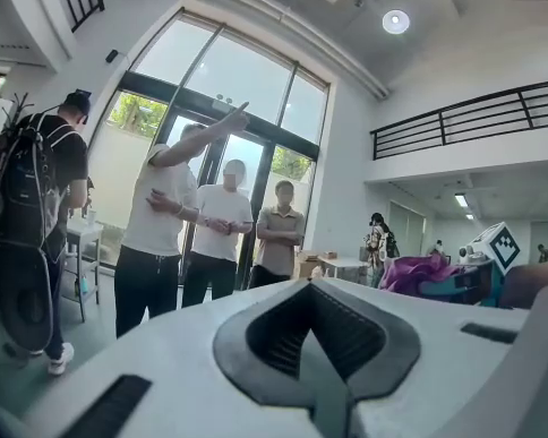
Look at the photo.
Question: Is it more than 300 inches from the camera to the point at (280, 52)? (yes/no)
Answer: no

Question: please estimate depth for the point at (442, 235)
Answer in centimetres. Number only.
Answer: 439.6

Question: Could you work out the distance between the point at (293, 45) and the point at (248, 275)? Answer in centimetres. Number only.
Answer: 441.9

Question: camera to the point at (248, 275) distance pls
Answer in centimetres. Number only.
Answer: 279.8

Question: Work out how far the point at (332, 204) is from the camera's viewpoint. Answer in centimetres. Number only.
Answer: 301.3

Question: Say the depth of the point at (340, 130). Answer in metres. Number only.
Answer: 3.001

